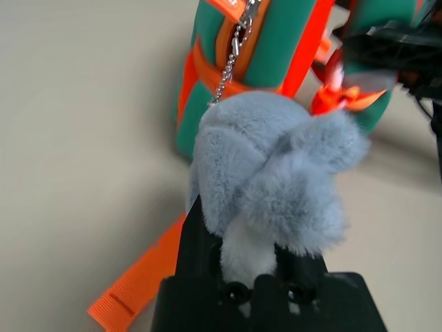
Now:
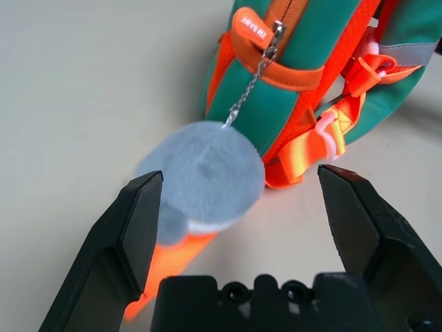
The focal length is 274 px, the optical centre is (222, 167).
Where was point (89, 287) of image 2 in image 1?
on the gripper
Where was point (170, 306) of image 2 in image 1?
on the gripper
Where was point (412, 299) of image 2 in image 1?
on the gripper
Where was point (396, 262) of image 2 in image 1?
on the gripper
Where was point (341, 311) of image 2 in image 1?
on the gripper
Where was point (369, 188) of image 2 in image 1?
on the gripper
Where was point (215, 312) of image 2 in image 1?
on the gripper
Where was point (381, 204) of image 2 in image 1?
on the gripper
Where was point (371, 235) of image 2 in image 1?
on the gripper
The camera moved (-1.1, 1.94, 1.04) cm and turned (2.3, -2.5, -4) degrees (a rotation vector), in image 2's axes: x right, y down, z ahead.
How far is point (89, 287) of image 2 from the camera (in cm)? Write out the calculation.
Same point in image 1: it moves with the camera, so can't triangulate
Depth ≈ 6.6 cm
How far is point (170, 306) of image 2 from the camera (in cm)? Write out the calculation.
Same point in image 1: it moves with the camera, so can't triangulate
Depth ≈ 6.3 cm
